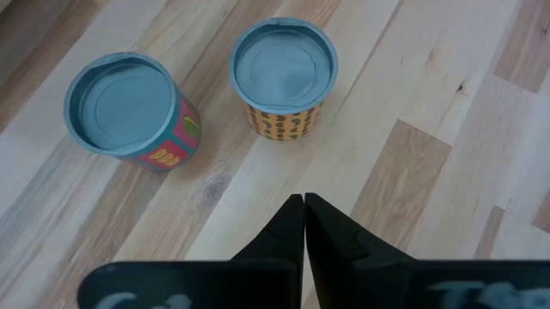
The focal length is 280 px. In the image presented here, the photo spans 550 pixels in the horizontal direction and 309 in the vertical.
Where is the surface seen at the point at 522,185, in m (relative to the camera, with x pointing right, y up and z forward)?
(0.184, -0.021, 0.206)

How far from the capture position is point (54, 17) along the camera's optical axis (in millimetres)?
236

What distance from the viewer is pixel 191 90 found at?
0.222m

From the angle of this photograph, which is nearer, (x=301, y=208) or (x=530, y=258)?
(x=301, y=208)

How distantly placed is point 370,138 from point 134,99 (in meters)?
0.166

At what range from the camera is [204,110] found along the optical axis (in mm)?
219

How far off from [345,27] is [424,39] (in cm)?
6.6

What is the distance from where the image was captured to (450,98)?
22.1cm

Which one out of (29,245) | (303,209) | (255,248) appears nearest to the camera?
(255,248)

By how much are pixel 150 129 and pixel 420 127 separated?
19.4 centimetres

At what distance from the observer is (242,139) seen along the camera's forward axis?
0.701 ft

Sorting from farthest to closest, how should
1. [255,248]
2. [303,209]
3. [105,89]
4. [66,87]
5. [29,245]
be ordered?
[66,87] → [29,245] → [105,89] → [303,209] → [255,248]

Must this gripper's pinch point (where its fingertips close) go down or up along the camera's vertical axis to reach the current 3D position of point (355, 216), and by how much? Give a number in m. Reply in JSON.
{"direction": "down", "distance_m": 0.024}

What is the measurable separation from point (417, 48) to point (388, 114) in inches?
2.59

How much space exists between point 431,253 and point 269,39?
0.601 ft

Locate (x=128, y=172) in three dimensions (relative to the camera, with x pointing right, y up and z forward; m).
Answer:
(-0.112, -0.011, 0.208)

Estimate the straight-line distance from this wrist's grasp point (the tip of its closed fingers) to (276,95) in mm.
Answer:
79

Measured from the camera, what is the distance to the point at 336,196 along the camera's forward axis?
0.204m

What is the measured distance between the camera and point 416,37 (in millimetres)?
233

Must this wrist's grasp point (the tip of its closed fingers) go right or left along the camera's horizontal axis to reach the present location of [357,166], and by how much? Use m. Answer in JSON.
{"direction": "right", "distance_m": 0.050}

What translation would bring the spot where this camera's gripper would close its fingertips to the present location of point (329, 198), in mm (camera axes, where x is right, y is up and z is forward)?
(28, -11, 95)

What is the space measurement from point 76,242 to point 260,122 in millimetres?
157

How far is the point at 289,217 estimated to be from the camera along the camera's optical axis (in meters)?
0.081

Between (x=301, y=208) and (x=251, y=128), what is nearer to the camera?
(x=301, y=208)

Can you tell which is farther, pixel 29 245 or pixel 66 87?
pixel 66 87

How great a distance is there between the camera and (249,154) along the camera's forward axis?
0.211 m

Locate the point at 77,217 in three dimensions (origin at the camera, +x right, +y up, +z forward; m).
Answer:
(-0.145, -0.044, 0.200)
